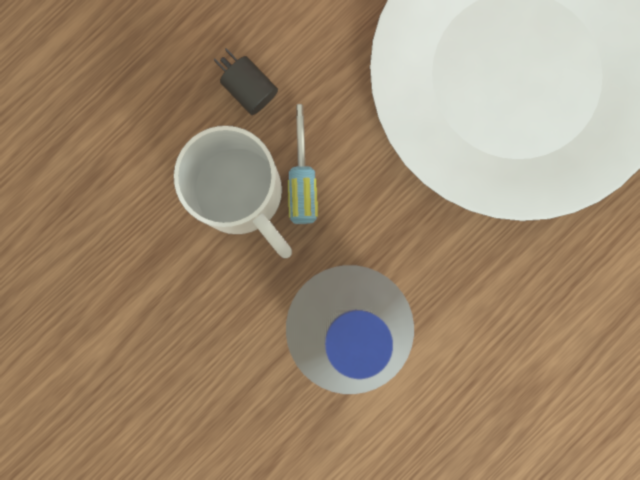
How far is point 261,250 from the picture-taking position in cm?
63.9

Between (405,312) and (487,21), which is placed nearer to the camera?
(405,312)

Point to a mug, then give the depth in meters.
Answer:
[230, 183], 0.638 meters

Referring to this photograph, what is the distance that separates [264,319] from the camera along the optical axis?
2.086 ft

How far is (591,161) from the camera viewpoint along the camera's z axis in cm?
63.1

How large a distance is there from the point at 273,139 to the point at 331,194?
68mm

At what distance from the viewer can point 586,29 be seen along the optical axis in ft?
2.116

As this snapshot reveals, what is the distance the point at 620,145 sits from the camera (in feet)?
2.063

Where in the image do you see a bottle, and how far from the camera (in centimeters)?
(352, 331), 33.5 centimeters

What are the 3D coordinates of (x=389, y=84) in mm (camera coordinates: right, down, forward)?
(58, -129, 630)

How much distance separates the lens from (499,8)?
25.44 inches

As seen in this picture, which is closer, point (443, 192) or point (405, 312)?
point (405, 312)

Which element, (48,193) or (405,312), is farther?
(48,193)

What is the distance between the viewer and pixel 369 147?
64.4cm

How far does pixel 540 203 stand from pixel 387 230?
127mm

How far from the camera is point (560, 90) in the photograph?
642 mm

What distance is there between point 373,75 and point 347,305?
0.936 feet

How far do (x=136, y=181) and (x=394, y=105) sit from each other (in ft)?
0.741

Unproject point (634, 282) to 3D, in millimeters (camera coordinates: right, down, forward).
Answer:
(263, 36, 637)
